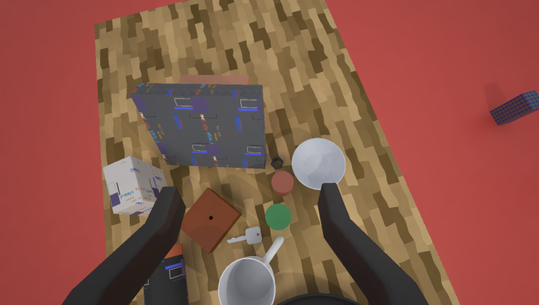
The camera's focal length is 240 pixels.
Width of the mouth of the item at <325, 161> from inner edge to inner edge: 3 inches
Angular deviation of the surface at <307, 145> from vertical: 38°
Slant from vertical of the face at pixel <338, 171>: 38°
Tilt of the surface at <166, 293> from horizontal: 25°
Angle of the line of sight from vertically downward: 17°
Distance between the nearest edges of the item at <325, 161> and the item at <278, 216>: 2 inches
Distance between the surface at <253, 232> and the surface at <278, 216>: 3 inches
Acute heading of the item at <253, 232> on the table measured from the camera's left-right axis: 12°
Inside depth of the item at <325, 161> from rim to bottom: 1 inch
